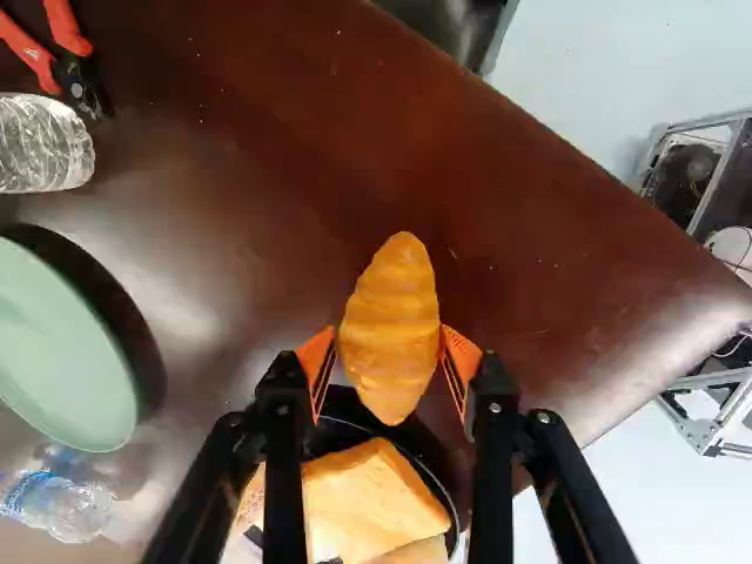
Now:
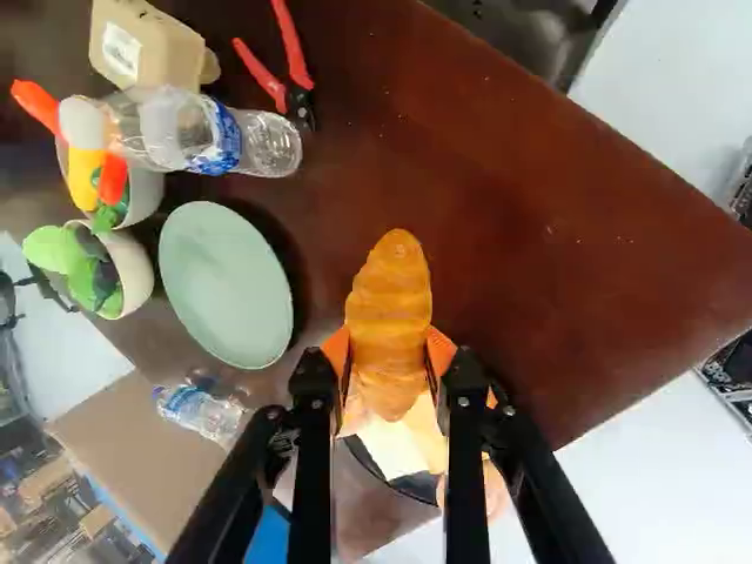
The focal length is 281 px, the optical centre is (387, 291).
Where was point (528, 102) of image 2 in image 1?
[401, 69]
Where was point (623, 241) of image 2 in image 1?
[544, 263]
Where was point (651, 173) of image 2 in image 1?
[573, 170]
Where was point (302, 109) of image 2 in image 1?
[77, 86]
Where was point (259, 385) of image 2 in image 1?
[125, 466]
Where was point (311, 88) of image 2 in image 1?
[88, 55]
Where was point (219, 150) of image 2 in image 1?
out of view
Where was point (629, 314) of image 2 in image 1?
[558, 352]
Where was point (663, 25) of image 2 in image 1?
[568, 11]
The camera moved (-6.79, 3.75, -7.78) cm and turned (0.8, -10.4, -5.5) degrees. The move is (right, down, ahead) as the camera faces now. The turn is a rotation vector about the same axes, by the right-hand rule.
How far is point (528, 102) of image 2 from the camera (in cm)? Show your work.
Match in image 1: (401, 69)
Lens distortion: small
Without the rotation = (401, 69) rotated by (-0.8, 10.4, 5.5) degrees = (474, 73)
Parallax in x = 474 − 528 = -54 px
Pixels from centre = 474 − 387 = 87 px
Depth = (focal length × move right − pixels from centre × move ahead) / parallax = (281 × (-6.79) − 87 × (-7.78)) / (-54) = (-1907.99 − (-676.86)) / (-54) = -1231.13 / (-54) = 22.8 cm
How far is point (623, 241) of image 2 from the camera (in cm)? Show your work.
Match in image 1: (544, 263)
Lens distortion: small
Without the rotation = (544, 263) rotated by (-0.8, 10.4, 5.5) degrees = (621, 283)
Parallax in y = 283 − 241 = 42 px
Pixels from centre = 283 − 291 = -8 px
Depth = (focal length × move down − pixels from centre × move ahead) / parallax = (281 × 3.75 − (-8) × (-7.78)) / 42 = (1053.75 − 62.24) / 42 = 991.51 / 42 = 23.6 cm
